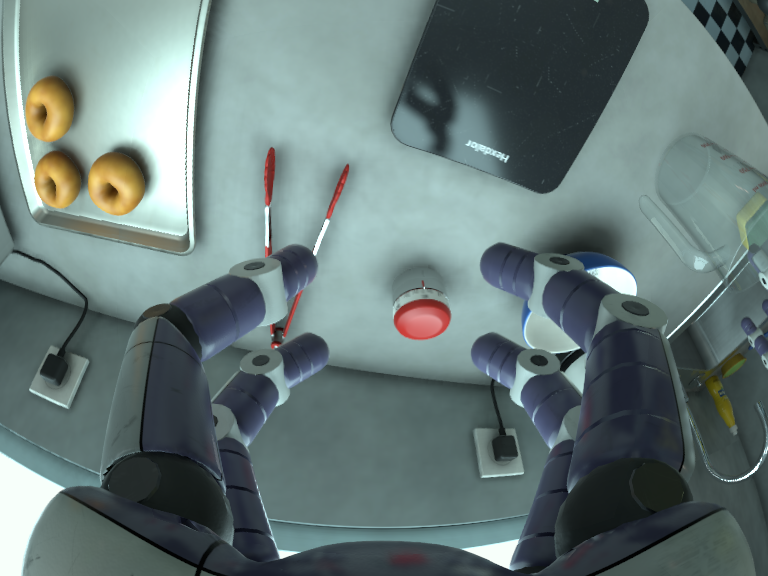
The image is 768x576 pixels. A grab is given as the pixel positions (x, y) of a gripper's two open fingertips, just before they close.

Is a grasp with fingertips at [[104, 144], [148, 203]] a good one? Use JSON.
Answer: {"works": true}

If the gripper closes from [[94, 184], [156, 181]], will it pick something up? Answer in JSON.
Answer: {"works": true}

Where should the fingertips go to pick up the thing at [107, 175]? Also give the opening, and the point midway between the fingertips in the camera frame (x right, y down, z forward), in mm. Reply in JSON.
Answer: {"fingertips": [[98, 146], [146, 209]], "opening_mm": 89, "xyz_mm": [-267, -112, 262]}

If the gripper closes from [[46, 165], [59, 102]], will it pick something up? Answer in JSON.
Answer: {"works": false, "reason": "finger_hits_object"}

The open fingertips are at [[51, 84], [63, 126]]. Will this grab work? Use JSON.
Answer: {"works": false, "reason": "too_narrow"}

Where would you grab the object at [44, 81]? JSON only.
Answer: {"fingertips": [[46, 67], [69, 142]]}

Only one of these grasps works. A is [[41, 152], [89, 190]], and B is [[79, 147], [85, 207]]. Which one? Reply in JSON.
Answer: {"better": "A", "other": "slips"}

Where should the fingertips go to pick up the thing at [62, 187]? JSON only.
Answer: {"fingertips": [[46, 143], [82, 203]]}

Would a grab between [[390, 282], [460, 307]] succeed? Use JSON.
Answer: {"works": true}

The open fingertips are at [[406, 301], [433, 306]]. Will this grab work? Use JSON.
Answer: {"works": false, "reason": "too_narrow"}

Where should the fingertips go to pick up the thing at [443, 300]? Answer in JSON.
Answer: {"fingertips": [[383, 308], [457, 298]]}

